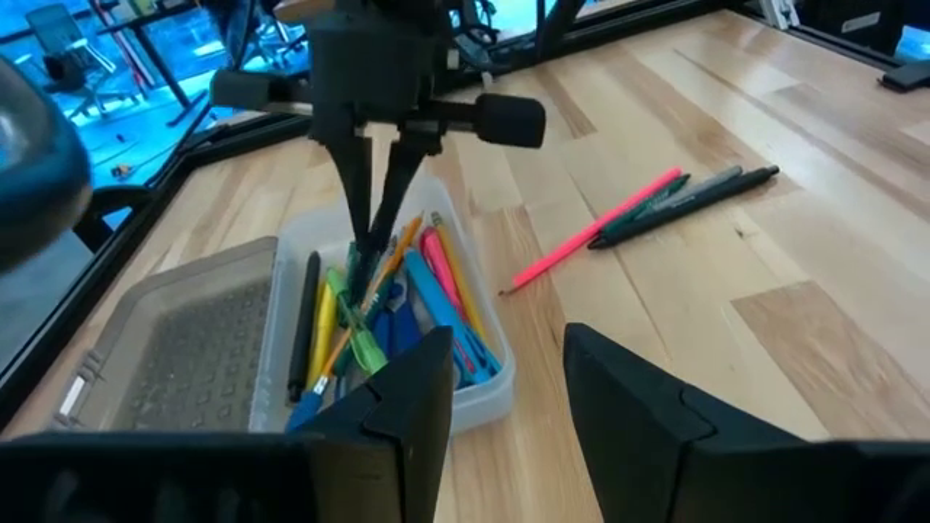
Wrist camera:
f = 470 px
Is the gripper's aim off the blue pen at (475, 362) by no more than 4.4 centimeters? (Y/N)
N
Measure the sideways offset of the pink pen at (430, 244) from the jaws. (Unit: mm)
38 millimeters left
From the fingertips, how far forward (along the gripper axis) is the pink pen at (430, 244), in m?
0.231 meters
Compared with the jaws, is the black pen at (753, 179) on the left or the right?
Right
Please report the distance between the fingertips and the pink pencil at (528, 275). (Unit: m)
0.203 meters
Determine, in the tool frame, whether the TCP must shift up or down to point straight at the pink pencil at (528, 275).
Down
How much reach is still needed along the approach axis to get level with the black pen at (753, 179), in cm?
22.6 centimeters
